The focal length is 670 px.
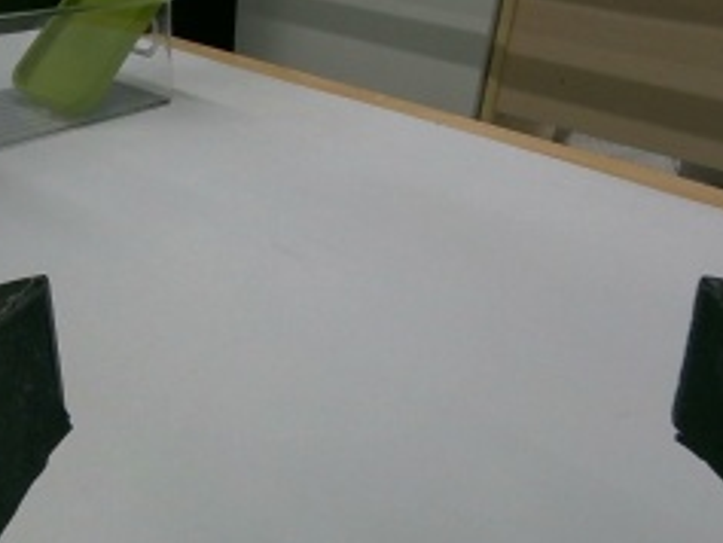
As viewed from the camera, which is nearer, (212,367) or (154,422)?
(154,422)

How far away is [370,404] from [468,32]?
56.18 inches

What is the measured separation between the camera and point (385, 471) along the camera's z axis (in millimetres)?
201

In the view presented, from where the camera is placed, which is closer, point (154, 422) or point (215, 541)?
point (215, 541)

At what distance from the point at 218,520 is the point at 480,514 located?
0.07 metres

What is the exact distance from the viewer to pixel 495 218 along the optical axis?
0.36 m

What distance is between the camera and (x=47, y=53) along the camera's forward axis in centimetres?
36.9

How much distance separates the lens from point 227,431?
8.09 inches

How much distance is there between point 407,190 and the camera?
376 millimetres

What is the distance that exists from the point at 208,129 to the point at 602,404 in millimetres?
296

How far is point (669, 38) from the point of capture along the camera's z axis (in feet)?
4.37

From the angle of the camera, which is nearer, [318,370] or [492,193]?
[318,370]

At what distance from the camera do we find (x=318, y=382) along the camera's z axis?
0.754 ft

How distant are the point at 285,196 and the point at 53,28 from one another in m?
0.17

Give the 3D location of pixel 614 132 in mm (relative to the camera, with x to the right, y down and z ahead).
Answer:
(542, -300, 1471)

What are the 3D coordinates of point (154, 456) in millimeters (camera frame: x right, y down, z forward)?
(-62, 55, 193)

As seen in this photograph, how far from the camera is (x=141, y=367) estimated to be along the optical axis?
0.739 ft

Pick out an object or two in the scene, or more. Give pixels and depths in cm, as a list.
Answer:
- case (105, 7): 38.7 cm
